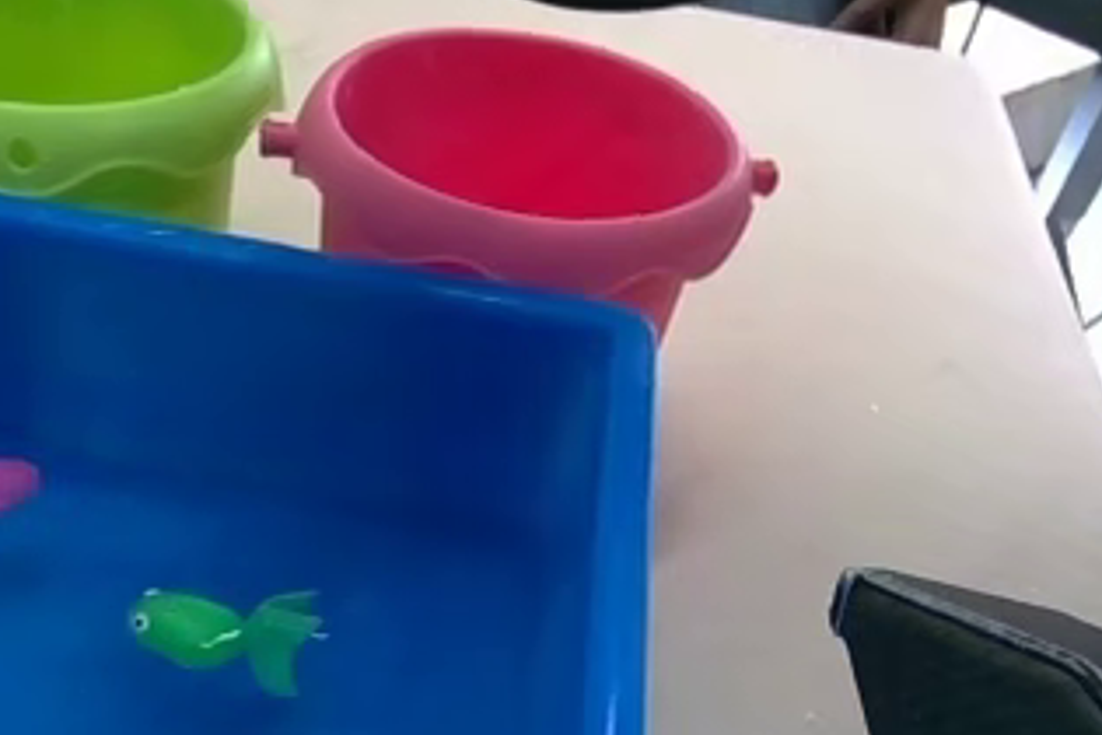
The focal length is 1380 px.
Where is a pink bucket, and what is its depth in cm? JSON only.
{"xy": [526, 159], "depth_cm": 39.3}
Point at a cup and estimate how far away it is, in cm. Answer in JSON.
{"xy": [145, 103], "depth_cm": 33.0}
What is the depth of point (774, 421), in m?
0.42
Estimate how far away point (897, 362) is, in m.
0.46
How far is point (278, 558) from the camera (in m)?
0.33
